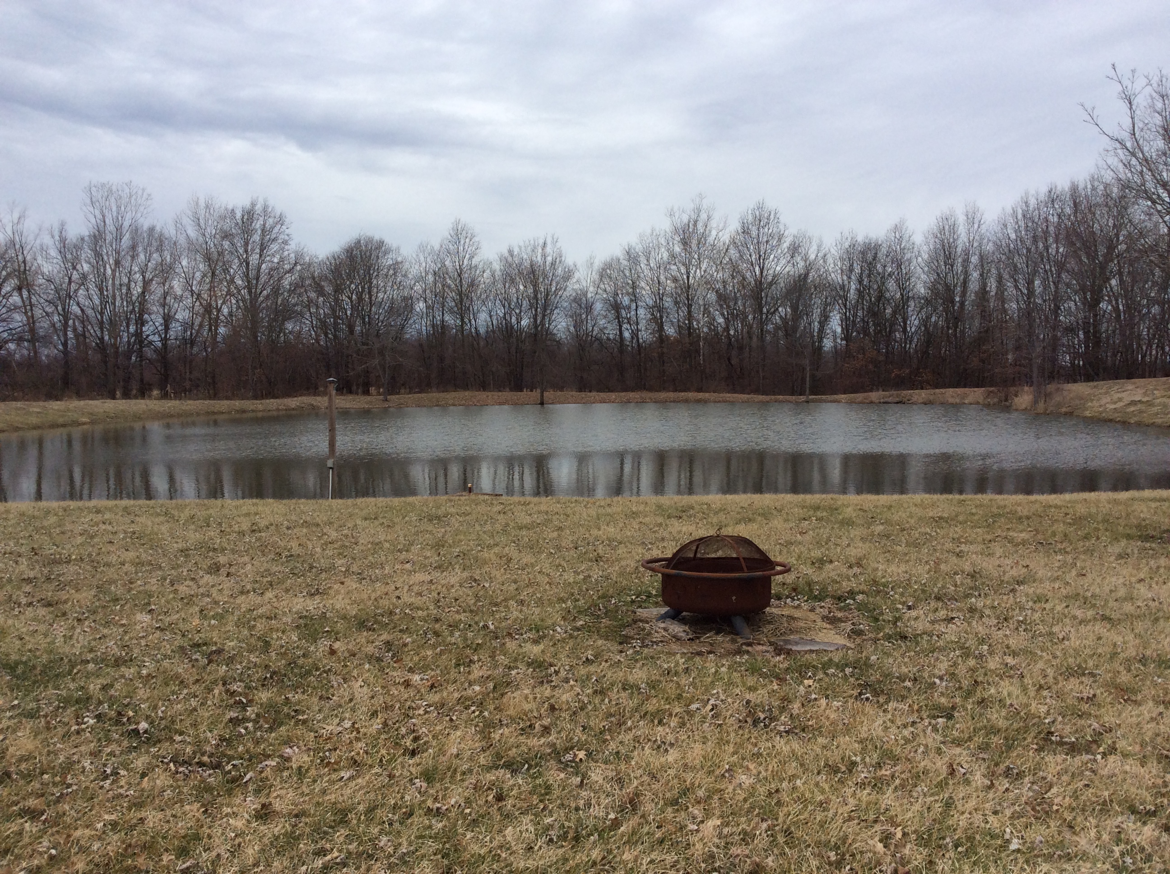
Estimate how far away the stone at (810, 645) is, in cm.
583.0
